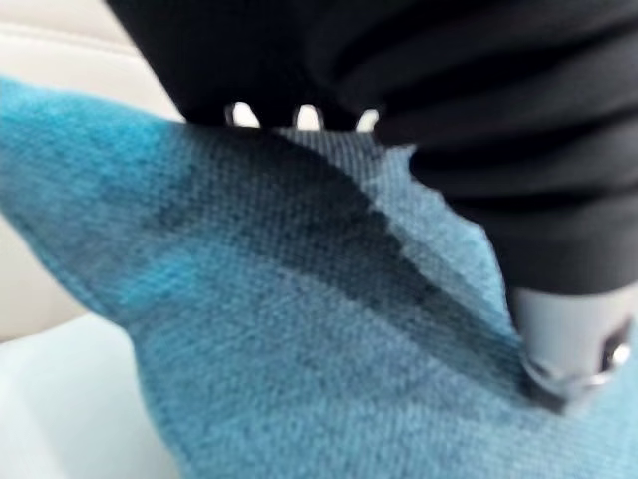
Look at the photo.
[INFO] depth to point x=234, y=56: 6.6 cm.
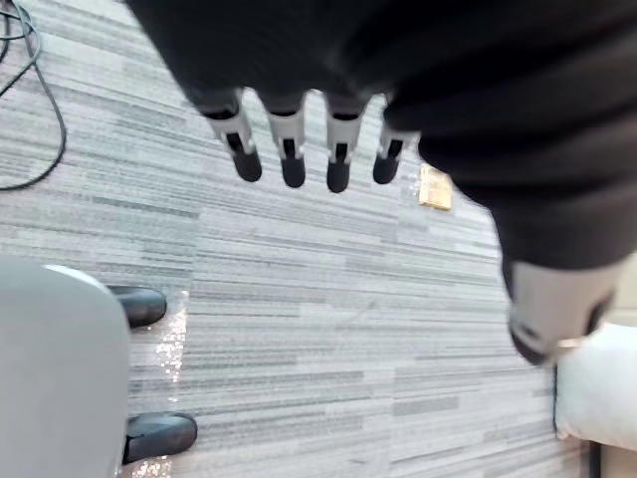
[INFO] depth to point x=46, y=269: 21.8 cm.
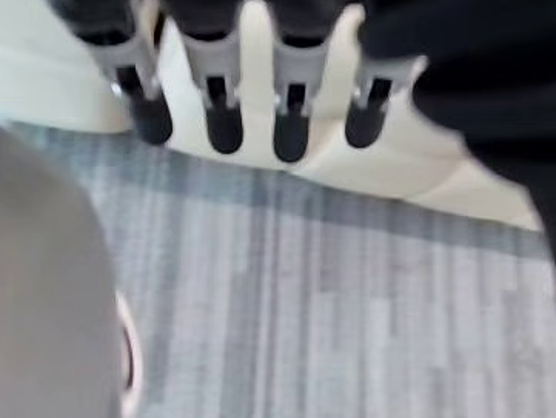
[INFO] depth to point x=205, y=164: 66.6 cm.
